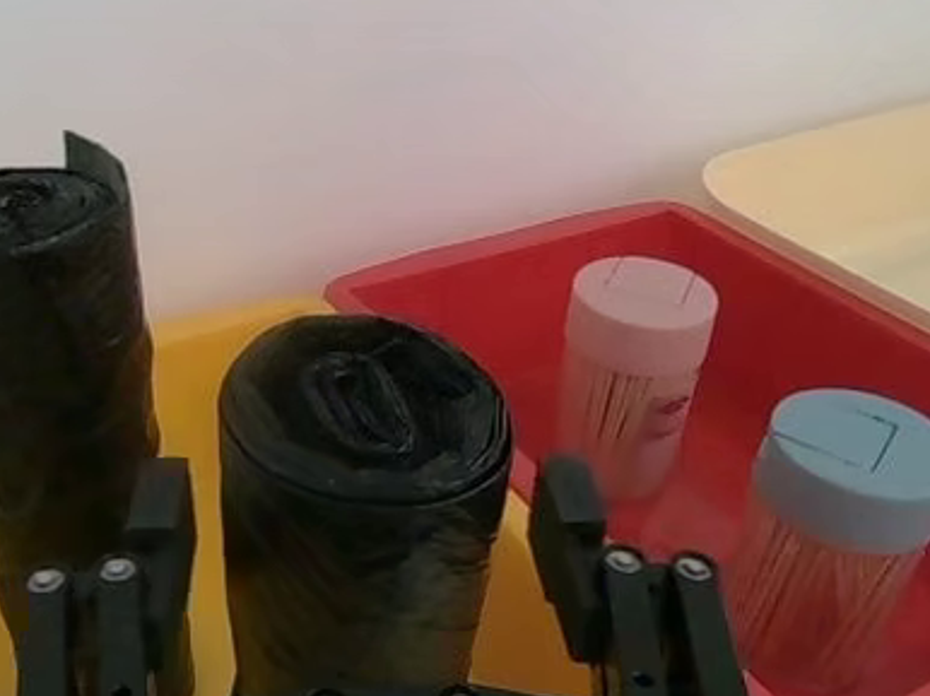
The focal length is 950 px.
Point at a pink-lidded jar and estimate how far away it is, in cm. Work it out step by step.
Pixel: (642, 314)
Edges: (564, 361), (692, 393)
Apparent size = √((692 - 564)² + (393 - 361)²) = 132 px
Physical size ≈ 4.9 cm
Depth = focal length · physical size / apparent size = 950 · 4.9 / 132 = 35.3 cm
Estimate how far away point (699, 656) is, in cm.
14.1
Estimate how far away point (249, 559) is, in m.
0.17
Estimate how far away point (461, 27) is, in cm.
39.1
